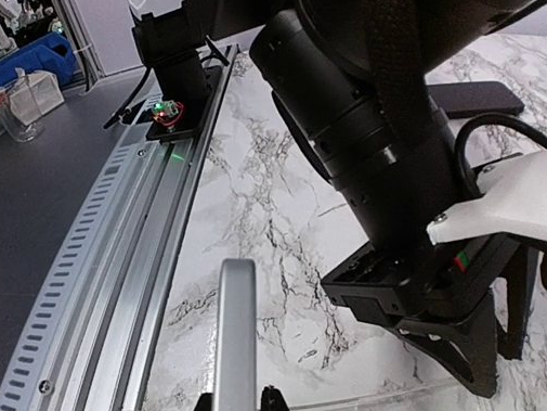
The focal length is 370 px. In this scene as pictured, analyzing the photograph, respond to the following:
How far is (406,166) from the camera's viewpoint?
13.3cm

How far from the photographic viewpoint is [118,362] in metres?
0.22

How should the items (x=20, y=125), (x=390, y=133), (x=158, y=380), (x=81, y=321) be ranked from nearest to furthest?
1. (x=390, y=133)
2. (x=158, y=380)
3. (x=81, y=321)
4. (x=20, y=125)

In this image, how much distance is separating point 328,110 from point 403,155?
3.3 cm

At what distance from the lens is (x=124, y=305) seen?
0.844 ft

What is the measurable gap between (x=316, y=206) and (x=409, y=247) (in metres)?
0.16

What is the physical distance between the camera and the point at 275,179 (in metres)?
0.33

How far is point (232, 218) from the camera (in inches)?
12.03

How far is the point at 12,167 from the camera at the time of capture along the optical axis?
18.43 inches

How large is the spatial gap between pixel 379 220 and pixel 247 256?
0.14 metres

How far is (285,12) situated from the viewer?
5.24 inches

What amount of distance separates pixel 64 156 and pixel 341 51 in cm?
45.9

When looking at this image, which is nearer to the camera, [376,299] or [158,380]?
[376,299]

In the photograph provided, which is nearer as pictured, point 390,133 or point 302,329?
point 390,133

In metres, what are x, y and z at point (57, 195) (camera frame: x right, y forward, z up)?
(-0.248, 0.382, 0.013)

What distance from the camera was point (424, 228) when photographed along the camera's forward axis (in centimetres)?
13.6

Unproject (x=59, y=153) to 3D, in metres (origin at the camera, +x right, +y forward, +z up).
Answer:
(-0.299, 0.461, 0.076)

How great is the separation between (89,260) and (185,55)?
0.27 m

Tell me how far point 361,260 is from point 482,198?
6.1 cm

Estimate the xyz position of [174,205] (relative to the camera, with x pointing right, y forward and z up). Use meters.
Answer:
(-0.090, 0.332, 0.000)

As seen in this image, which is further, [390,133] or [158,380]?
[158,380]

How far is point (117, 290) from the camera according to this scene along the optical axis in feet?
0.88

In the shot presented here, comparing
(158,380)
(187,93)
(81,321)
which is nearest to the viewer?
(158,380)
